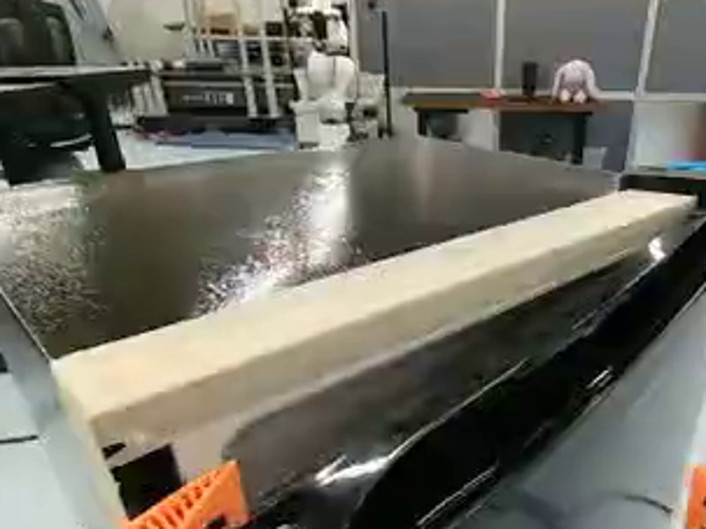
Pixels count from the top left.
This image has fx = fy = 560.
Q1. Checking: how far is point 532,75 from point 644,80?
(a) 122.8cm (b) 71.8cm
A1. b

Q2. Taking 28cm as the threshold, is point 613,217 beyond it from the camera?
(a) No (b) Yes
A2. b

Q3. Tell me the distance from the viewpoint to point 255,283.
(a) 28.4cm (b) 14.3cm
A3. a

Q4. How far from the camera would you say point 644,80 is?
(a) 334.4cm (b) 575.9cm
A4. a

